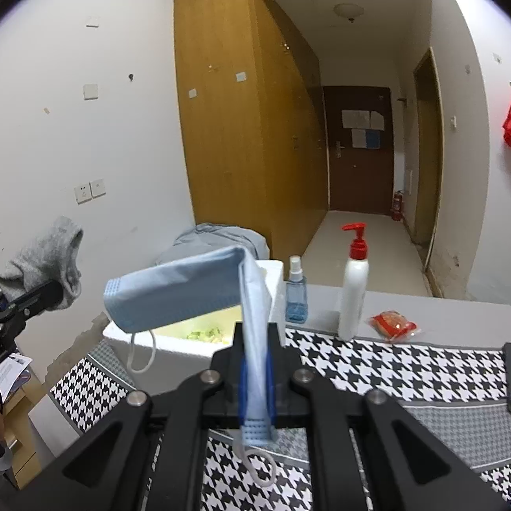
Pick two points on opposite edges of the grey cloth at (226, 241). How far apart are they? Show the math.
Real span ≈ 60.3 cm
Opposite edges: (173, 244), (265, 239)
Span in the image = √((265 - 173)² + (244 - 239)²) = 92 px
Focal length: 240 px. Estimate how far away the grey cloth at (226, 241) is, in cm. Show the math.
Depth = focal length × real span / span in the image = 240 × 60.3 / 92 = 157.3 cm
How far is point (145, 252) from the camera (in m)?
1.32
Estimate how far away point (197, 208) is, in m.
1.66
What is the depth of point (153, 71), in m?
1.02
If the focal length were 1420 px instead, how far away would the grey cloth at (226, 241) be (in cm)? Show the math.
Depth = focal length × real span / span in the image = 1420 × 60.3 / 92 = 930.7 cm
